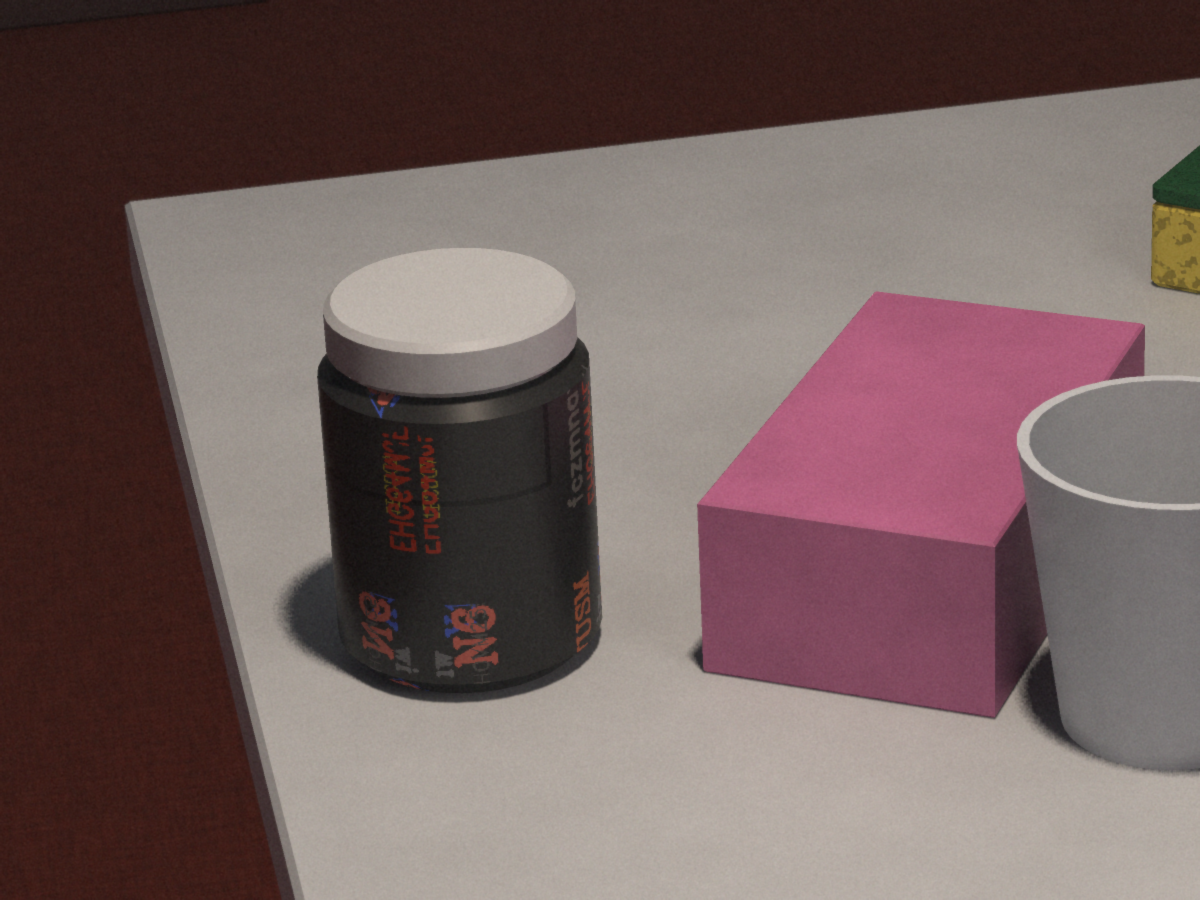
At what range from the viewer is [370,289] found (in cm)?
101.5

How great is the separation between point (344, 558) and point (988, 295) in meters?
0.301

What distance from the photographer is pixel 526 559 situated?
1.008m

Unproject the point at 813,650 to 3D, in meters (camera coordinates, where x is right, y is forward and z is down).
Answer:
(0.055, 1.015, 0.052)

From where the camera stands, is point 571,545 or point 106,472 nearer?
point 571,545

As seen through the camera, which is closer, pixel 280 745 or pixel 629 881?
pixel 629 881

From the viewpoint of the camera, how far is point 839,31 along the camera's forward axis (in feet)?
10.905

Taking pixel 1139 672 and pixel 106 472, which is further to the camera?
pixel 106 472

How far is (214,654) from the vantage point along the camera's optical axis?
93.78 inches

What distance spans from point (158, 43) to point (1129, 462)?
2.450m

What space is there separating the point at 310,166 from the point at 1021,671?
212.4 centimetres

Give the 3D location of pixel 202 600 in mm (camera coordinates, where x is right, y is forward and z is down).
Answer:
(-248, 2446, 94)

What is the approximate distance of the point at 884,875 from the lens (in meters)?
0.938

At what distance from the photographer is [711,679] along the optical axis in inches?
40.47

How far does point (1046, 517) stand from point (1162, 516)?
0.034 metres

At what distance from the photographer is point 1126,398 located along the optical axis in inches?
39.29

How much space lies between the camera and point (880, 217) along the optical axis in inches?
51.36
